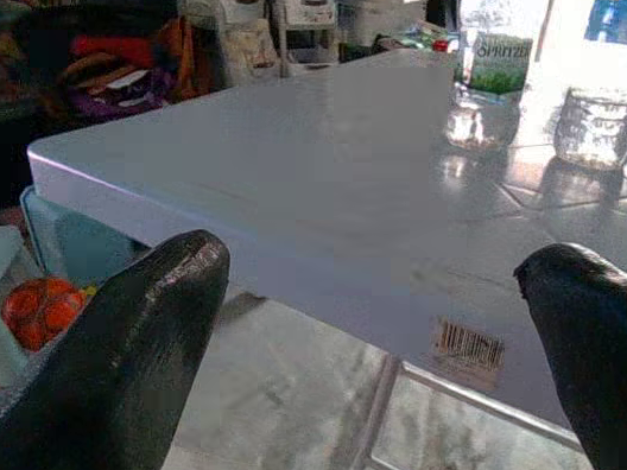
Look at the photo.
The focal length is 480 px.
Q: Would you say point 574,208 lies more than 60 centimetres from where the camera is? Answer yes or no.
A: no
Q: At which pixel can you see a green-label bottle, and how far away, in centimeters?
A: 494,63, 35.2 centimetres
